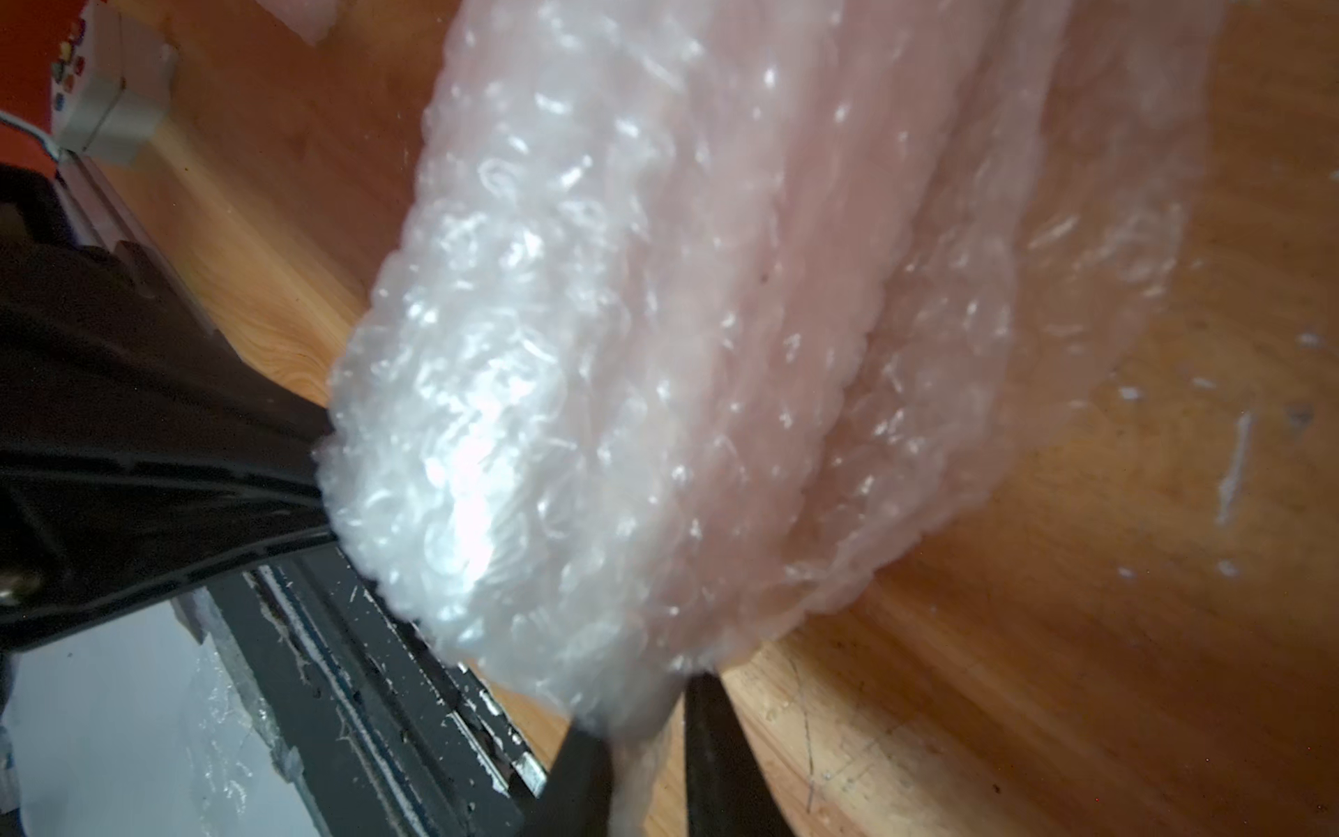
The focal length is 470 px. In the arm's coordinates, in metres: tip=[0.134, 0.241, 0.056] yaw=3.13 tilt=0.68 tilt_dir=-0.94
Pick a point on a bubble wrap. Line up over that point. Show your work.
Bubble wrap: pixel (755, 280)
Spot straight below the gripper: (726, 608)
Gap right in the image ~ 0.029 m
Gap up in the image ~ 0.062 m
Image right, in the arm's axes = (cos(yaw), sin(yaw)) = (cos(3.13), sin(3.13)) = (-1.000, 0.012)
Image up, in the arm's axes = (-sin(yaw), cos(yaw)) = (-0.012, -1.000)
Move = gap right * image right + gap up * image up = 0.029 * (-1.000, 0.012) + 0.062 * (-0.012, -1.000) = (-0.030, -0.062) m
Target = tip + move = (0.134, 0.241) + (-0.030, -0.062) = (0.104, 0.179) m
Length of the move = sqrt((-0.030)**2 + (-0.062)**2) = 0.069 m
Already lined up (within 0.02 m)? 0.069 >= 0.02, so no
